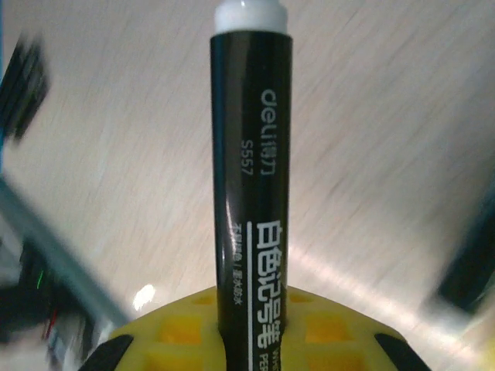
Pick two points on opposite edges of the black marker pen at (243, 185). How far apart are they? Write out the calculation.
Actual size ~ 1.4 cm
Opposite edges: (213, 185), (288, 185)
Apparent size = 288 - 213 = 75 px
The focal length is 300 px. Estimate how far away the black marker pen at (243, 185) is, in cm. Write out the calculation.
Distance = focal length * actual size / apparent size = 300 * 1.4 / 75 = 5.6 cm
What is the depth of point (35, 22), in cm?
35.8
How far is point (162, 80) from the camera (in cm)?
21.7
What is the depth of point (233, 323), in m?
0.061
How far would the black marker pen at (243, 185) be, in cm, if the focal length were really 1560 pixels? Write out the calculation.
Distance = focal length * actual size / apparent size = 1560 * 1.4 / 75 = 29.1 cm
